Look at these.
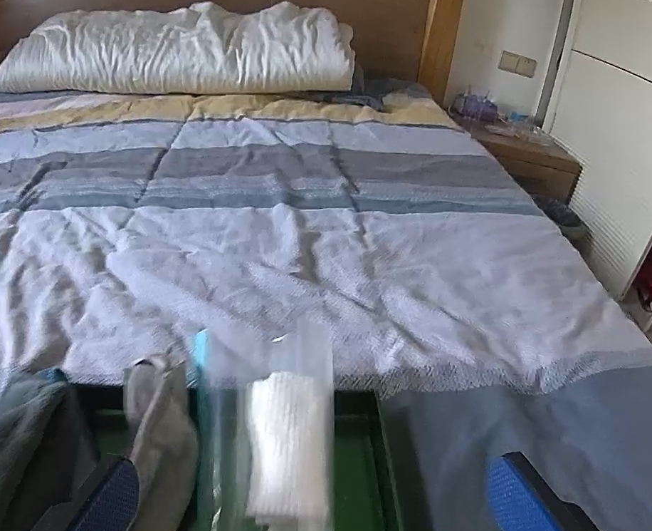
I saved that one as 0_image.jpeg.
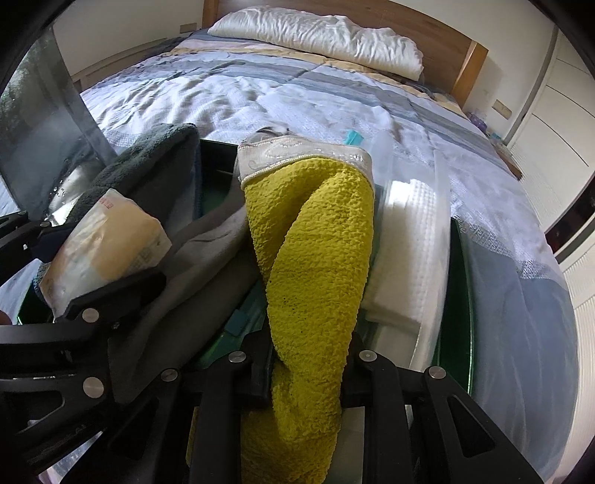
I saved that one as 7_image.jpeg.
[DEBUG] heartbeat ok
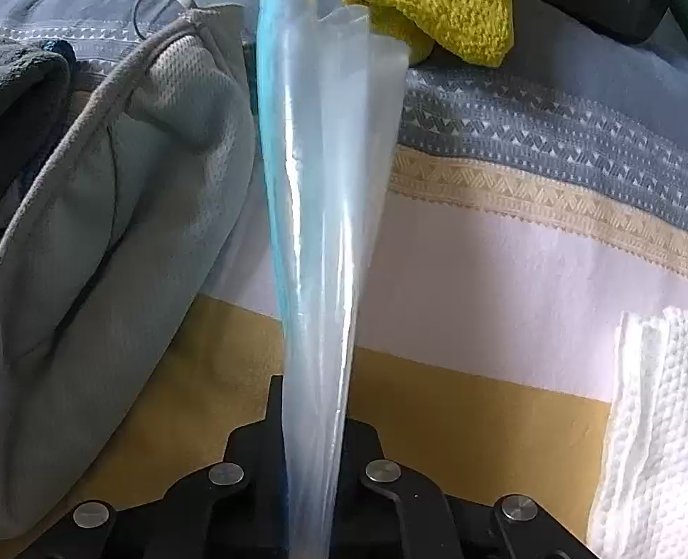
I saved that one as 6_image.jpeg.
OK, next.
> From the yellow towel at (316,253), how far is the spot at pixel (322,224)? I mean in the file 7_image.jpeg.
0.013 m
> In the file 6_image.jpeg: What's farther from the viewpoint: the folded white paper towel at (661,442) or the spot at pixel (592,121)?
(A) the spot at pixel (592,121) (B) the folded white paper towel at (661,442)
(A)
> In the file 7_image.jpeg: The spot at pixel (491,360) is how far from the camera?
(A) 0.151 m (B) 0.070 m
(A)
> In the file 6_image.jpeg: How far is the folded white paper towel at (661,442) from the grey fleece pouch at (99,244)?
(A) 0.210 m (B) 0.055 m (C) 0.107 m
(A)
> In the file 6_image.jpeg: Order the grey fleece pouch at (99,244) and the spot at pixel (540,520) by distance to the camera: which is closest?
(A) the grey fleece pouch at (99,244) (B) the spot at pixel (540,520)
(B)
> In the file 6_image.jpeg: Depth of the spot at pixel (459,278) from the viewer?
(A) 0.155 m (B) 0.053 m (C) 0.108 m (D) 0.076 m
(A)
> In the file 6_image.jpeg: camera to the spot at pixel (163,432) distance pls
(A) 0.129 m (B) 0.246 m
(A)
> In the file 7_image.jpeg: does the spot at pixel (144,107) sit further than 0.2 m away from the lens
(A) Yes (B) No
(A)
